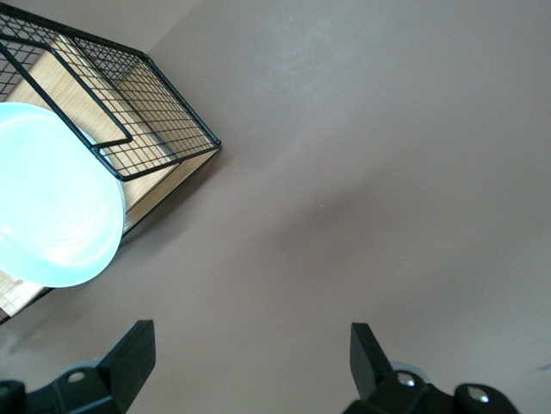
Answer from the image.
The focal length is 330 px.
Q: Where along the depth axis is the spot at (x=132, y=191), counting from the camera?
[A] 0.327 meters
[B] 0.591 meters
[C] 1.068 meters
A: [A]
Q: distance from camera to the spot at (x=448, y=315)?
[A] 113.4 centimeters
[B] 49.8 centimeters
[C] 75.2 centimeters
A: [B]
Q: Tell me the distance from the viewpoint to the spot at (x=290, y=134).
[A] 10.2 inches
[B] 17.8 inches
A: [B]
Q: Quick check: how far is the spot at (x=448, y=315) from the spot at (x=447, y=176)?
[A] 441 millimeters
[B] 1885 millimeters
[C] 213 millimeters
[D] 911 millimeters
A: [C]
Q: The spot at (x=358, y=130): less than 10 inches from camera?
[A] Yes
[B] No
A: [B]
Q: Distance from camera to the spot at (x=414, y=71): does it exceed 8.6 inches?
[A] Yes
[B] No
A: [A]
